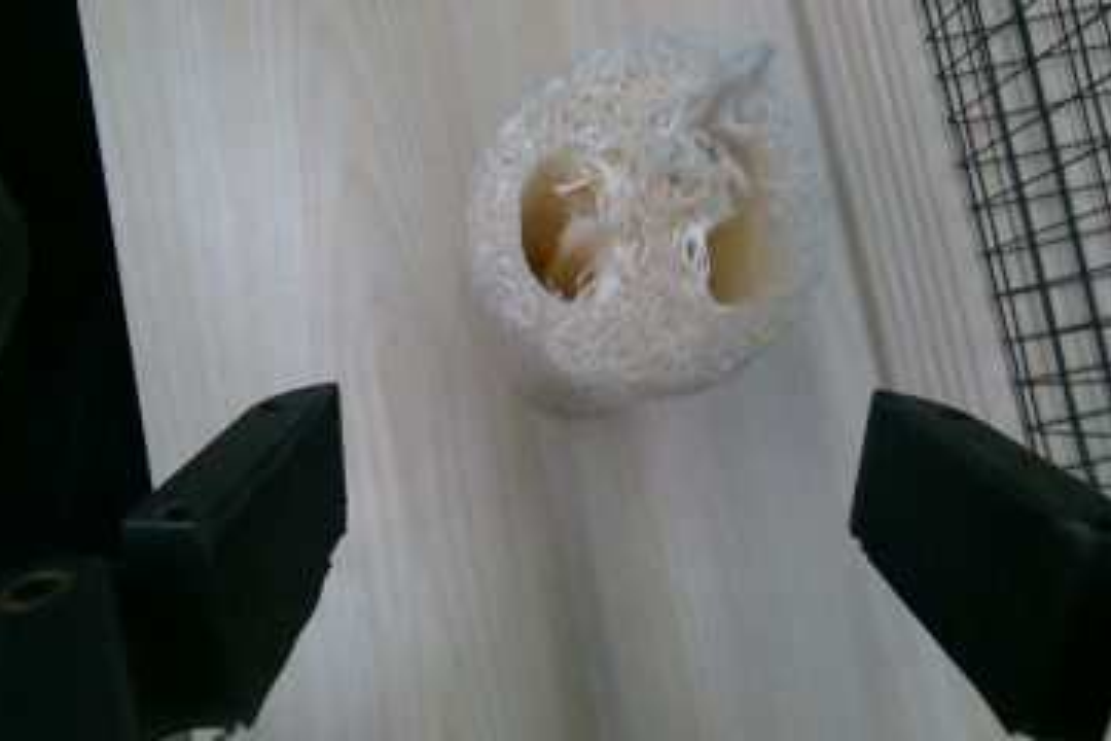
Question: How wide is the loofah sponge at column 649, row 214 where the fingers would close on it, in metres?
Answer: 0.061 metres

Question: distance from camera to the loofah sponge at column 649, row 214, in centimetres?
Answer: 11.3 centimetres

